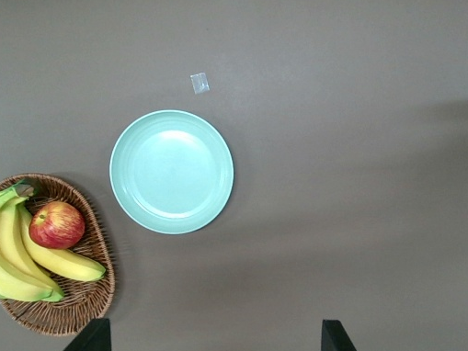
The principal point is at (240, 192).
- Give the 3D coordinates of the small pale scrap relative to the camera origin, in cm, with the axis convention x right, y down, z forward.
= (-6.6, -17.9, 56.9)
